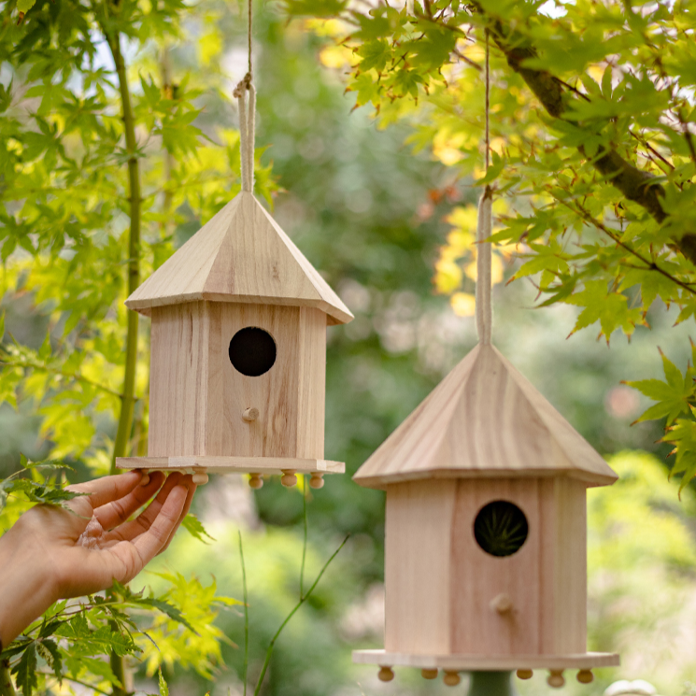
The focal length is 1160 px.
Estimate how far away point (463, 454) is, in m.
0.695
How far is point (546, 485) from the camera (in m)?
0.719
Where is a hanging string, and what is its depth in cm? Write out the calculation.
Location: (482, 245)
Endpoints: (482, 343), (488, 32)
Span in the image = √((488 - 482)² + (343 - 32)²) = 311 px
Physical span ≈ 20.4 cm
Depth = focal length × physical span / span in the image = 1160 × 20.4 / 311 = 76.1 cm
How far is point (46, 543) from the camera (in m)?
0.762
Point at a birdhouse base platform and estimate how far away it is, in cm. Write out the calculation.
Location: (486, 661)
Endpoints: (353, 660), (618, 663)
Span in the image = √((618 - 353)² + (663 - 660)²) = 265 px
Physical span ≈ 15.7 cm
Depth = focal length × physical span / span in the image = 1160 × 15.7 / 265 = 68.7 cm
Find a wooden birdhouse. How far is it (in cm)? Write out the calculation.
Location: (485, 529)
Endpoints: (482, 344), (488, 669)
Span in the image = √((488 - 482)² + (669 - 344)²) = 325 px
Physical span ≈ 20.0 cm
Depth = focal length × physical span / span in the image = 1160 × 20.0 / 325 = 71.4 cm
